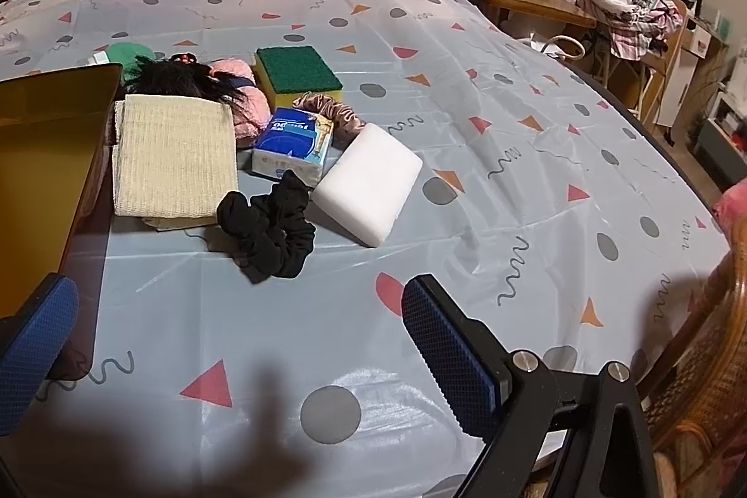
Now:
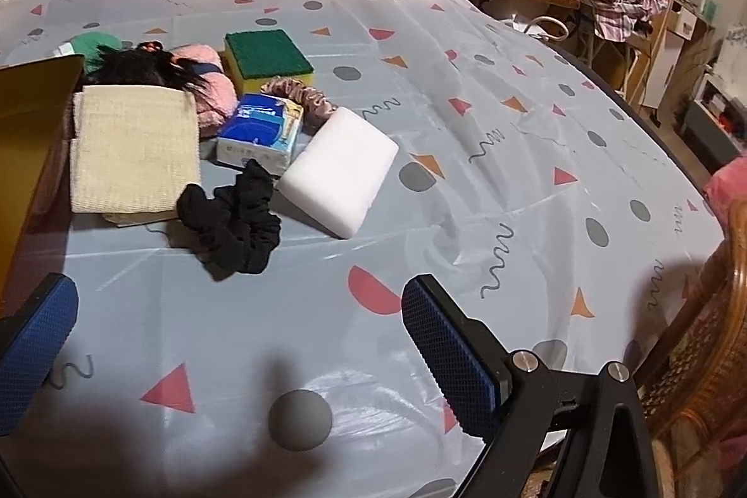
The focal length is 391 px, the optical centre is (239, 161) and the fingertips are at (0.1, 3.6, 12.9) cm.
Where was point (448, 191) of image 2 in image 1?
[468, 205]
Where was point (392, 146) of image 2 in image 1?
[417, 161]
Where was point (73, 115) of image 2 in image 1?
[114, 122]
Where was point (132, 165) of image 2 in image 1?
[173, 172]
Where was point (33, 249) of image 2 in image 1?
[78, 249]
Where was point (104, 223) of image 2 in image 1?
[143, 227]
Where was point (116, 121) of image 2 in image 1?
[157, 130]
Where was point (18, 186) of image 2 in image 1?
[53, 190]
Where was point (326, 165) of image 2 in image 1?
[356, 178]
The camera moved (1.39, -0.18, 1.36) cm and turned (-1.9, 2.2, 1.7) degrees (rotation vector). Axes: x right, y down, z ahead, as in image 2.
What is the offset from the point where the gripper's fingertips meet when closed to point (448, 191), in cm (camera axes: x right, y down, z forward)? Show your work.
Match in image 1: (468, 205)
Lens distortion: too large to triangulate
Estimated depth ≈ 26.3 cm
Right of the camera ≈ 15.8 cm
Down from the camera ≈ 2.3 cm
From the fingertips = (right, down, depth) − fingertips = (15.8, 2.3, 26.3) − (0.1, 3.6, 12.9) = (15.7, -1.3, 13.4) cm
Would the fingertips close on that exact spot? no
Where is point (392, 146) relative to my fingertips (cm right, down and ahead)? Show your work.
Match in image 1: (417, 161)
Lens distortion: small
Without the rotation = (417, 161) rotated by (1.9, -2.2, -1.7) degrees = (399, 143)
Shift in x = 399 − 392 = 7 px, too small to triangulate
Estimated depth ≈ 27.6 cm
Right of the camera ≈ 11.5 cm
Down from the camera ≈ -1.1 cm
From the fingertips = (right, down, depth) − fingertips = (11.5, -1.1, 27.6) − (0.1, 3.6, 12.9) = (11.4, -4.7, 14.7) cm
Would the fingertips close on that exact spot? no
